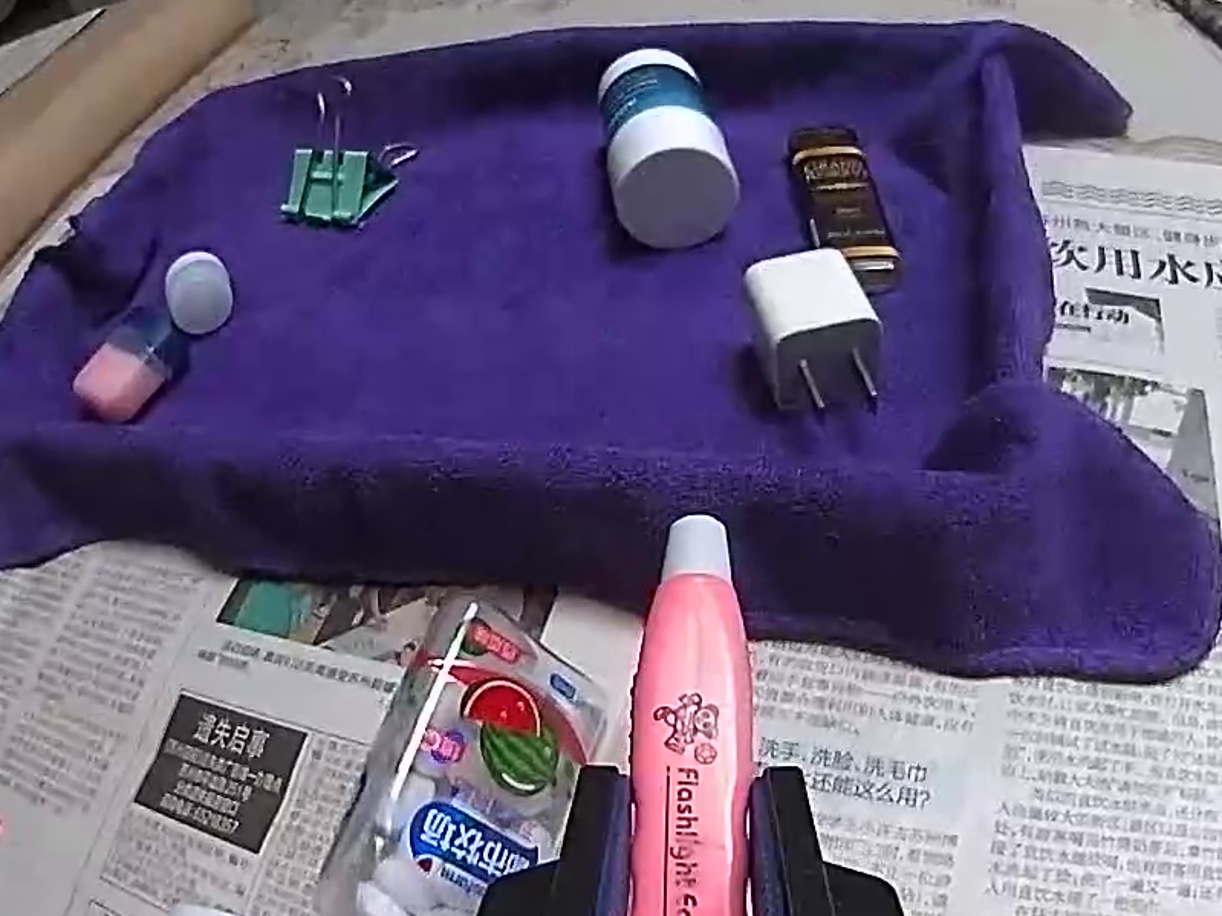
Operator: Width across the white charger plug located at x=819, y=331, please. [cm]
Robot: 3 centimetres
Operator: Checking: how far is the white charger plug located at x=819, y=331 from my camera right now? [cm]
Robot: 20 centimetres
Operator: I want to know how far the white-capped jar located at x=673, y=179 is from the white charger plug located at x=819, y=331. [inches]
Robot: 3 inches
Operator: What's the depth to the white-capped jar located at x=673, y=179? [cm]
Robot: 25 centimetres
